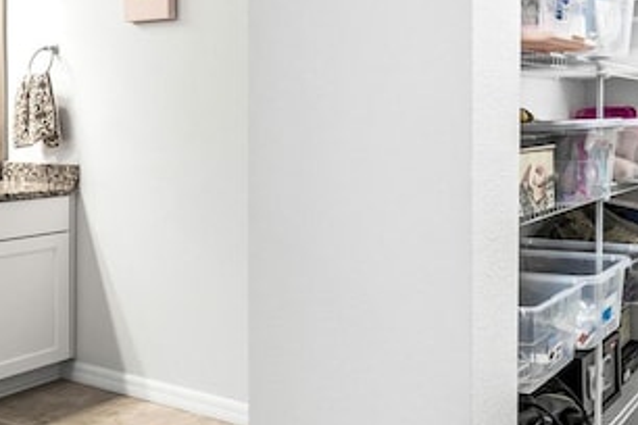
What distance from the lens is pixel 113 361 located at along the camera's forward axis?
11.8 ft

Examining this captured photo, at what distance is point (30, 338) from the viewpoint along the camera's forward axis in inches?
139

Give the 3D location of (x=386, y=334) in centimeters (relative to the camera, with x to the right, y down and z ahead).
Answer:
(11, 18, 123)

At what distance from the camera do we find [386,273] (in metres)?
1.22

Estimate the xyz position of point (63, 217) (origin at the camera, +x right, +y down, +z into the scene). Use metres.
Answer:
(-1.12, 0.01, 3.61)

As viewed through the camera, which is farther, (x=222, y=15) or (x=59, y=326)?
(x=59, y=326)

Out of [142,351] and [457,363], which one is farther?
[142,351]

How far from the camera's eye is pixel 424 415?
47.5 inches

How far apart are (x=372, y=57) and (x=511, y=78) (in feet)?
0.75

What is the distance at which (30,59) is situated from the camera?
3717 millimetres

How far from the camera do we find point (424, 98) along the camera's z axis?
1.15m

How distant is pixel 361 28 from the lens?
1.21m

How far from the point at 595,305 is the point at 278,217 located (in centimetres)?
79

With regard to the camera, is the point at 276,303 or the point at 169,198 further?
the point at 169,198

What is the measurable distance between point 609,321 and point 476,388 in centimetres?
78

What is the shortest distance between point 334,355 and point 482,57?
526 millimetres

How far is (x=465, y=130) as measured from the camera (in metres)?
1.12

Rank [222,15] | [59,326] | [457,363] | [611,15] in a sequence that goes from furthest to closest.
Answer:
1. [59,326]
2. [222,15]
3. [611,15]
4. [457,363]

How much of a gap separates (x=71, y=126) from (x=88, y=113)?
4.9 inches

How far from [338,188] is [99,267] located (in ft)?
8.42

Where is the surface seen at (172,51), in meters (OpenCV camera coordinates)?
(-0.59, -0.66, 3.23)

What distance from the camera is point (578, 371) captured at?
1876 mm

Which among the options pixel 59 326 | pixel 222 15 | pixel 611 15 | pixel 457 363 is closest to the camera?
pixel 457 363
